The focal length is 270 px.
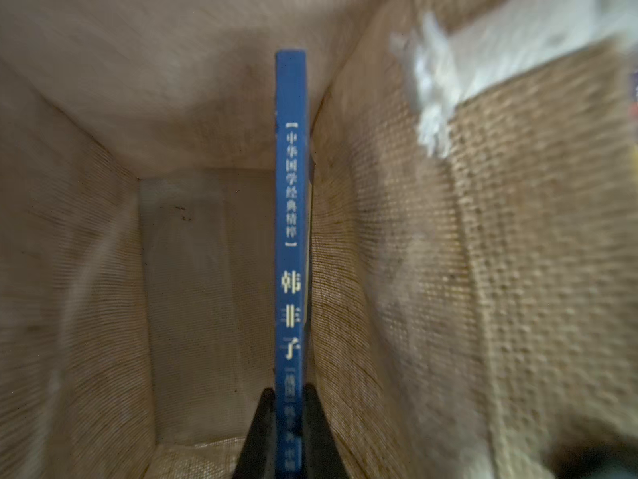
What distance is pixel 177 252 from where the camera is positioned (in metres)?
0.236

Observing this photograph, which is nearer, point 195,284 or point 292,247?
point 292,247

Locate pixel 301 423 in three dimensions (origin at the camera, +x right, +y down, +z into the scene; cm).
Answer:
(-0.5, 4.6, 7.1)

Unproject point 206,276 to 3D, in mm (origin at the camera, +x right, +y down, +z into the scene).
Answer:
(-108, 33, 243)

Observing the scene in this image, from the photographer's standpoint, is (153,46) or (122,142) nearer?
(153,46)

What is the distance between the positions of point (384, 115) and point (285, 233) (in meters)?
0.049

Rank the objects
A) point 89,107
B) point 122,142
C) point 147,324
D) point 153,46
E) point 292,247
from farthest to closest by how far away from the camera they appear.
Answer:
point 147,324
point 122,142
point 89,107
point 153,46
point 292,247

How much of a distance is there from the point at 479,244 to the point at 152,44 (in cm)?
12.8

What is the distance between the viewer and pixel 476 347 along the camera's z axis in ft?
0.225

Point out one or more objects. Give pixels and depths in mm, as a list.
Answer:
- thin blue book (292, 248): 66 mm

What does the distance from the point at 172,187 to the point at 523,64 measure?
0.830 feet

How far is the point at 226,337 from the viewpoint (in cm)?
24.4

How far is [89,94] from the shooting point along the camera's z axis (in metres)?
0.117

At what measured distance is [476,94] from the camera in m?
0.069

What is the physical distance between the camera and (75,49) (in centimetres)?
9.4

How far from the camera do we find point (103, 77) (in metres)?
0.109

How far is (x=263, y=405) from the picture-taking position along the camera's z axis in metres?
0.079
